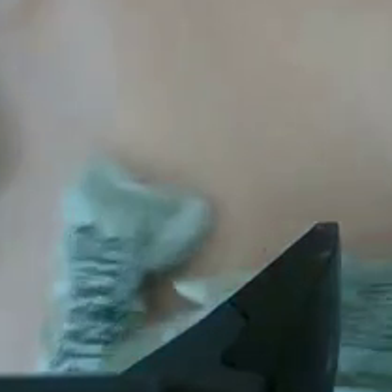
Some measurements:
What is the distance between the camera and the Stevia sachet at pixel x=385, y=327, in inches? Approx. 4.3 in
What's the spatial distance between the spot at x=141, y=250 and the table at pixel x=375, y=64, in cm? Approx. 5.9 cm
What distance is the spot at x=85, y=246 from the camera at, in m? Approx. 0.133 m
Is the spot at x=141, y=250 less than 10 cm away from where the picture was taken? No
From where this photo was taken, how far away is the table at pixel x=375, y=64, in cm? Approx. 11.3 cm
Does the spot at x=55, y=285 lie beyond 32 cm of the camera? No
